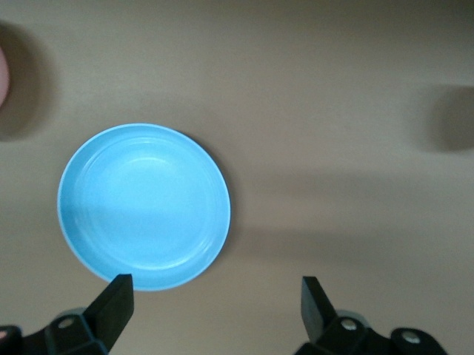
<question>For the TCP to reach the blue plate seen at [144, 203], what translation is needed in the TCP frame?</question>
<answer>103 mm left, 7 mm up, 189 mm forward.</answer>
